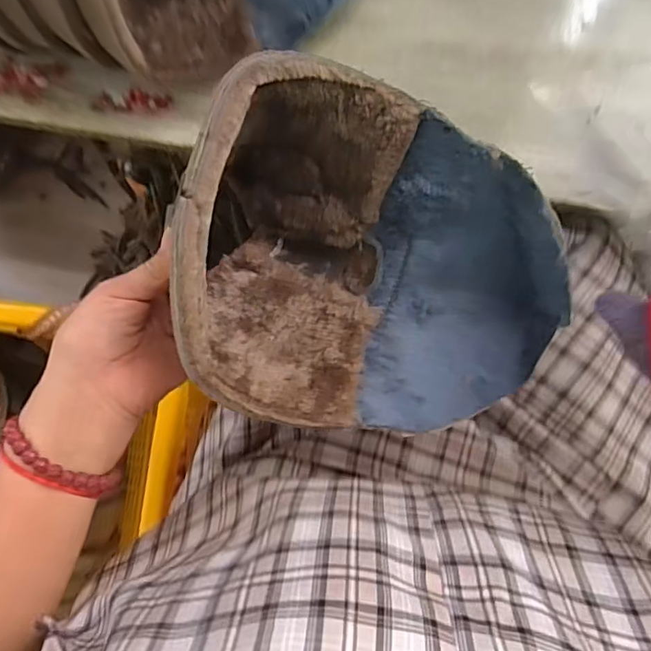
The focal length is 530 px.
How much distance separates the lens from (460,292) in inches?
11.94

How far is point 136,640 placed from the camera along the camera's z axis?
0.184 m

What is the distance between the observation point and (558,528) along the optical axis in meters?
0.261

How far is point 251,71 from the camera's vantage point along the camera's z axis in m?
0.254

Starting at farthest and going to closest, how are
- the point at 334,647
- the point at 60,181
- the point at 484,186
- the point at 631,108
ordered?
the point at 60,181
the point at 631,108
the point at 484,186
the point at 334,647

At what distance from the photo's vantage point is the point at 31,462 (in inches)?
10.85

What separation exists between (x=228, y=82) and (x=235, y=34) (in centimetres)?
17.9

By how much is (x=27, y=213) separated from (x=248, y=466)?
92.8cm

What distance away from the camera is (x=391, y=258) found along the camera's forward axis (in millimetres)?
298

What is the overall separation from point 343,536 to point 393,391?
0.086m

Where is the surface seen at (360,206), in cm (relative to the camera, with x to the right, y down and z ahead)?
(2.0, -6.5, 29.3)

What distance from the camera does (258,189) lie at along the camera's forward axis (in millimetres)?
338

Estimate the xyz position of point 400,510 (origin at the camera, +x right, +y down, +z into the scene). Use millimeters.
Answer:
(36, 90, 255)

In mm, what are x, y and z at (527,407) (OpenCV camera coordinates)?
(155, 63, 408)

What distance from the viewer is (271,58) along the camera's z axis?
0.257 metres

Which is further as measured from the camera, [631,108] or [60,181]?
[60,181]

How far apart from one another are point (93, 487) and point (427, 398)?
191 mm

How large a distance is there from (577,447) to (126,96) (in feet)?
1.453

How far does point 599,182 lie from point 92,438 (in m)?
0.376

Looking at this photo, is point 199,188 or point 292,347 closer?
point 199,188

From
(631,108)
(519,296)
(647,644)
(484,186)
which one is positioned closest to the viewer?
(647,644)

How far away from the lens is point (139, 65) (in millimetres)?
364

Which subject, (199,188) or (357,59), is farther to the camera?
(357,59)
